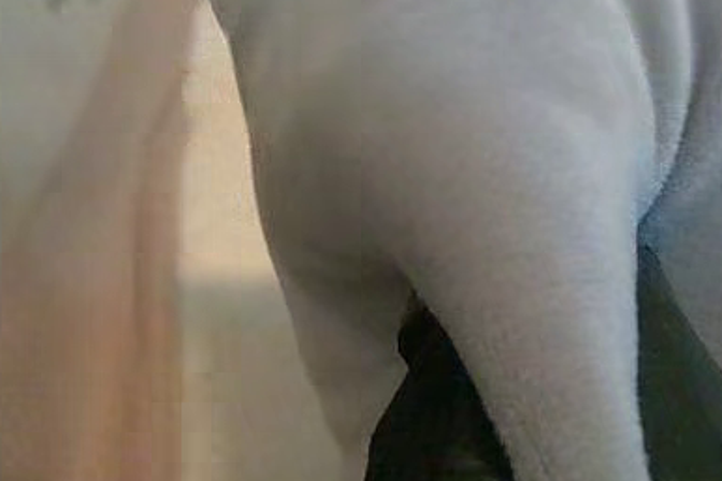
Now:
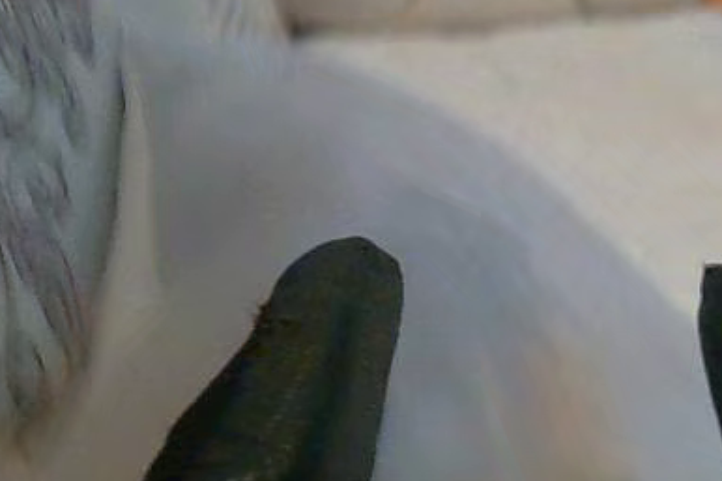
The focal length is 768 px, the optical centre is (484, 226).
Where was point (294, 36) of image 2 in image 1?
out of view
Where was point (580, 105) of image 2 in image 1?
hidden
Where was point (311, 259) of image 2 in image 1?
on the gripper
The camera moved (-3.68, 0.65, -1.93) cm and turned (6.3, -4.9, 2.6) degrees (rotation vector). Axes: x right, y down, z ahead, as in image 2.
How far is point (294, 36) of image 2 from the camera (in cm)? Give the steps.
Same point in image 1: out of view, so can't triangulate
Estimated depth: about 98.9 cm
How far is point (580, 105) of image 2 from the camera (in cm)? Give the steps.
Same point in image 1: hidden, so can't triangulate
Estimated depth: about 81.7 cm
